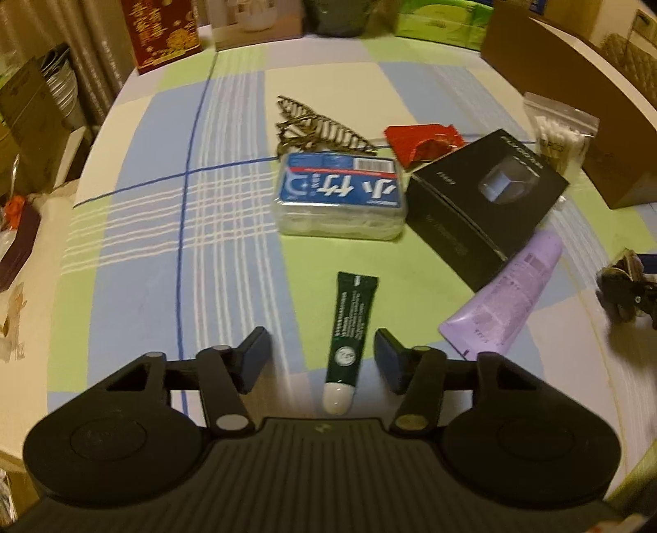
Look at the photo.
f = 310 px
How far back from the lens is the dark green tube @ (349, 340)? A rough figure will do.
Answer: 6 in
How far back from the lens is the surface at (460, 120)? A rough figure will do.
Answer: 11 in
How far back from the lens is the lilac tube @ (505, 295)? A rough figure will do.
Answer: 6 in
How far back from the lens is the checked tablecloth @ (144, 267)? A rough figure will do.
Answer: 8 in
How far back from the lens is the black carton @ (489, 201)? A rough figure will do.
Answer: 7 in
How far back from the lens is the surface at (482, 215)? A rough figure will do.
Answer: 6 in
